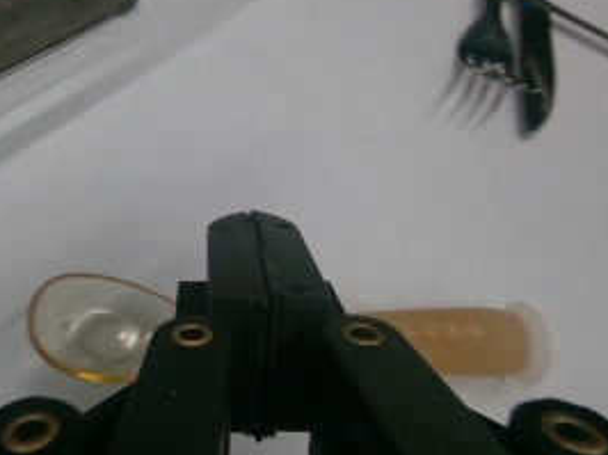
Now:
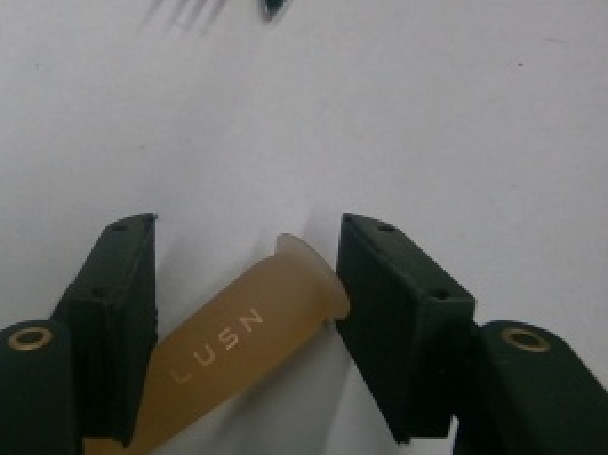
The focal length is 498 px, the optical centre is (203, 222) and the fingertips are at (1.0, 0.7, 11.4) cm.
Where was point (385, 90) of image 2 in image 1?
out of view
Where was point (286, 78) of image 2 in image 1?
[535, 184]
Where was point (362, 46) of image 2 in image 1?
[598, 178]
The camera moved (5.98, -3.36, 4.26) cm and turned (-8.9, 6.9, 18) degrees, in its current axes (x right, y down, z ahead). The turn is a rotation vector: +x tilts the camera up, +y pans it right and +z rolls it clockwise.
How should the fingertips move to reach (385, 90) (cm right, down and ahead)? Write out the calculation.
In image 1: out of view, so can't triangulate
Estimated depth ≈ 13.9 cm
Right of the camera = (x - centre x) × depth / focal length = (385 - 203) × 13.9 / 498 = 5.1 cm
Down from the camera = (y - centre y) × depth / focal length = (90 - 222) × 13.9 / 498 = -3.7 cm
Offset = (right, down, depth) - fingertips = (5.1, -3.7, 13.9) - (1.0, 0.7, 11.4) = (4.1, -4.4, 2.5) cm
Is that point where the fingertips would close? no
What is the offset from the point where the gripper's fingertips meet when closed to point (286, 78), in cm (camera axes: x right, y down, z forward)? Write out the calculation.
In image 1: (535, 184)
Lens distortion: small
Without the rotation = (535, 184) rotated by (8.9, -6.9, -18) degrees = (428, 21)
Disparity in x = 428 - 286 = 142 px
Pixels from centre = 428 - 203 = 225 px
Depth = (focal length × move right - pixels from centre × move ahead) / disparity = (498 × 5.98 - 225 × 4.26) / 142 = (2978.04 - 958.5) / 142 = 2019.54 / 142 = 14.2 cm
Right of the camera = (x - centre x) × depth / focal length = (286 - 203) × 14.2 / 498 = 2.4 cm
Down from the camera = (y - centre y) × depth / focal length = (78 - 222) × 14.2 / 498 = -4.1 cm
Offset = (right, down, depth) - fingertips = (2.4, -4.1, 14.2) - (1.0, 0.7, 11.4) = (1.4, -4.8, 2.8) cm
Is that point where the fingertips would close? no
